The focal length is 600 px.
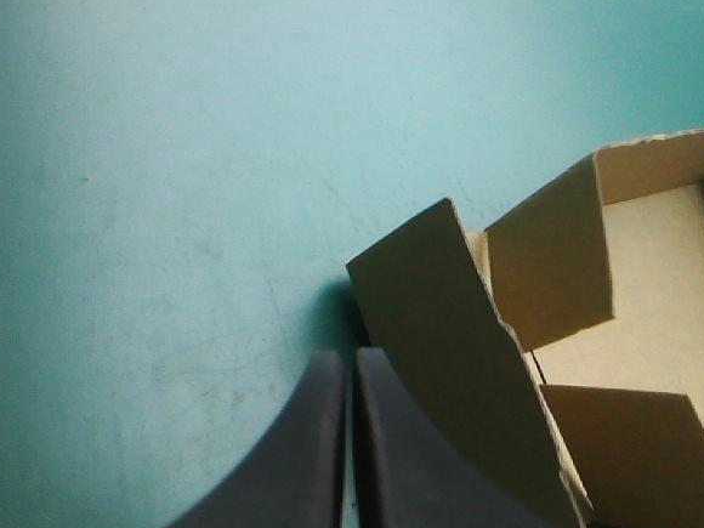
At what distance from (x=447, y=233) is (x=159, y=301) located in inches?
6.18

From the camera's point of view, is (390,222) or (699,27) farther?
(699,27)

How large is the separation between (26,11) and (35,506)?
280 millimetres

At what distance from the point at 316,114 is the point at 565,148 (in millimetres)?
214

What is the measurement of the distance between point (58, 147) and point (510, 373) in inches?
10.46

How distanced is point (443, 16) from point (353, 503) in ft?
1.276

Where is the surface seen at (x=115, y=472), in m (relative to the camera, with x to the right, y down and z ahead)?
(-0.108, 0.096, 0.281)

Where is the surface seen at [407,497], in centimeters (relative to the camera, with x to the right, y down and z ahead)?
(0.6, 2.7, 7.1)

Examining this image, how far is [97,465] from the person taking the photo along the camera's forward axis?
0.279m

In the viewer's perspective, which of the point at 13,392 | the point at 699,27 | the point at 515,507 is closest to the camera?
the point at 515,507

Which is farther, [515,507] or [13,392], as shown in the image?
[13,392]

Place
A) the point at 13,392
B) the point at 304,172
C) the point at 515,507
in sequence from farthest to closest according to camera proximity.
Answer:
the point at 304,172 → the point at 13,392 → the point at 515,507

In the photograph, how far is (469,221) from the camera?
421 millimetres

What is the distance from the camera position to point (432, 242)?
27.7 centimetres

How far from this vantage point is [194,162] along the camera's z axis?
1.182 feet

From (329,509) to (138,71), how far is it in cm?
35.8

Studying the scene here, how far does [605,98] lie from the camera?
0.539 metres

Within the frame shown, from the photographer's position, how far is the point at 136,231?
330 millimetres

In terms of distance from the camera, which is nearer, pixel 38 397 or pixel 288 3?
pixel 38 397

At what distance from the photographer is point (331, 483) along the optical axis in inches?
3.03

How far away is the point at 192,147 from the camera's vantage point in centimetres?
36.3

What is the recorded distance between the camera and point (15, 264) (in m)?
0.300

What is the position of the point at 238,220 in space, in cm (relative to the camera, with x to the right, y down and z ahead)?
(-6.8, -2.6, 35.6)
